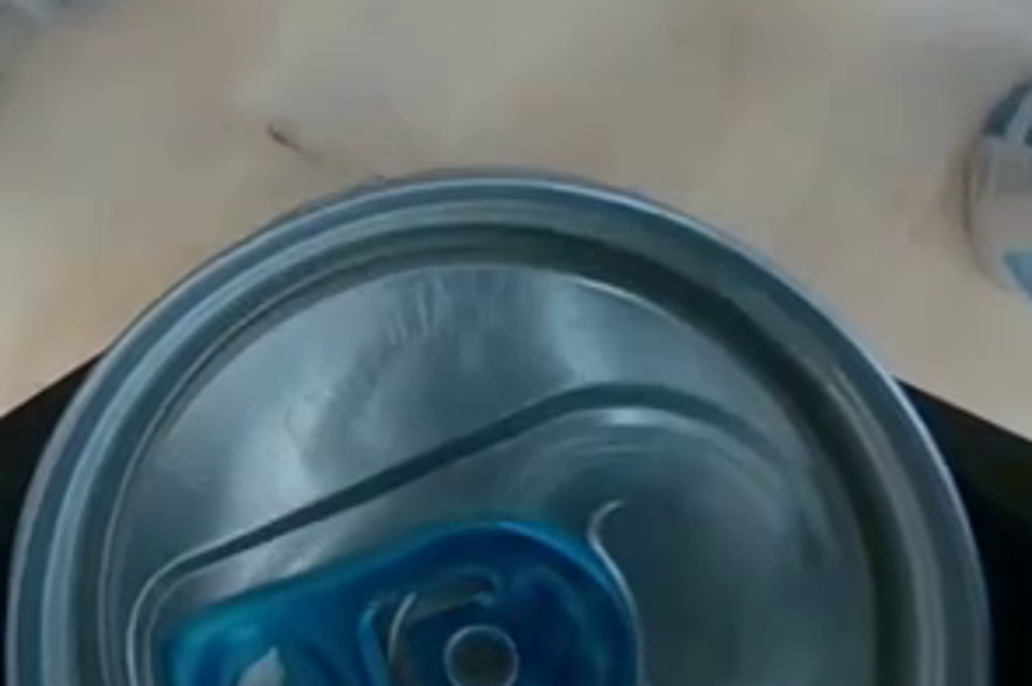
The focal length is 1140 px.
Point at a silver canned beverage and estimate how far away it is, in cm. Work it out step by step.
Location: (481, 495)
Edges: (29, 502), (956, 502)
Span in the image = 956 - 29 = 927 px
Actual span ~ 6.0 cm
Depth = focal length * actual span / span in the image = 1140 * 6.0 / 927 = 7.4 cm
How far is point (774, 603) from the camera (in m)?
0.075
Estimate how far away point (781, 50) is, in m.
0.207
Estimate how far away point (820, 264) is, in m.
0.207
